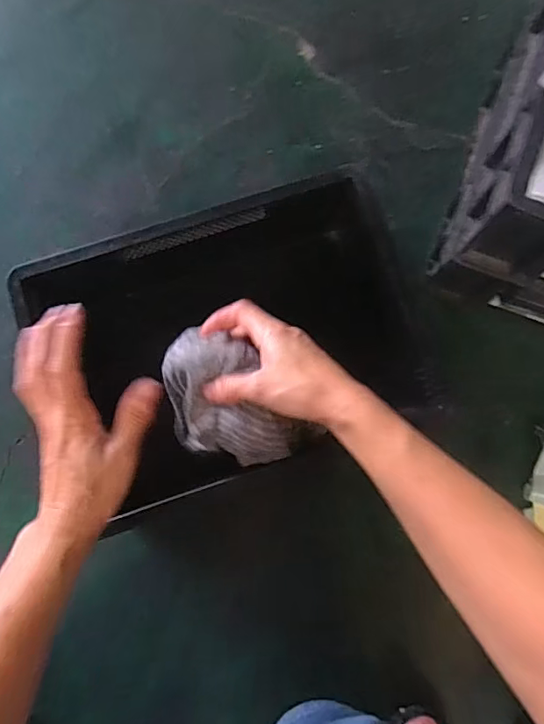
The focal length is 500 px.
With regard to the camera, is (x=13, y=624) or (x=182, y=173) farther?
(x=182, y=173)

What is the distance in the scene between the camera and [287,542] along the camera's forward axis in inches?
20.72

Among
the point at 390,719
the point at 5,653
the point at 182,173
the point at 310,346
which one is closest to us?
the point at 5,653

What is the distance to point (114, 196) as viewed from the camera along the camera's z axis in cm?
56.9

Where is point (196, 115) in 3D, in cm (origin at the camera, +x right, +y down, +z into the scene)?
(-8.9, -28.9, 58.1)

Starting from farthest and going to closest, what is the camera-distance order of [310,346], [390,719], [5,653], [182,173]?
[182,173] > [390,719] > [310,346] > [5,653]

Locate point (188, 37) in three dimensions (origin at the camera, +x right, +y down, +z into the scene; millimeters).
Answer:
(-100, -388, 593)

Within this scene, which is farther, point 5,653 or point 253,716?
point 253,716

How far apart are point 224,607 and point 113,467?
26.2cm

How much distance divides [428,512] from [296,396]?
0.108 metres

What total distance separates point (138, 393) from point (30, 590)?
5.20 inches

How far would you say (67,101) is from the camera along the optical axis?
57.9cm

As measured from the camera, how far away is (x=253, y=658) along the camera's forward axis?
505 millimetres

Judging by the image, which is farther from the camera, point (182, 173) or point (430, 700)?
point (182, 173)

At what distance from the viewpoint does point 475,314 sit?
54.0 cm

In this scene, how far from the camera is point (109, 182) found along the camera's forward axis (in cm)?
56.9

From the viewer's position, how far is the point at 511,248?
1.406ft

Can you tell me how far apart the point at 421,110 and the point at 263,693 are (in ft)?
2.179

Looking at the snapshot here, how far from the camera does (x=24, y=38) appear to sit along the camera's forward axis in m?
0.596

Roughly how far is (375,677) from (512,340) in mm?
382

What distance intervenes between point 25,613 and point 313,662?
328mm

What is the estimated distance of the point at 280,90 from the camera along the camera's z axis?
0.591 metres

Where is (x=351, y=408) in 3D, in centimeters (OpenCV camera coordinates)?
(5.1, 3.0, 31.9)
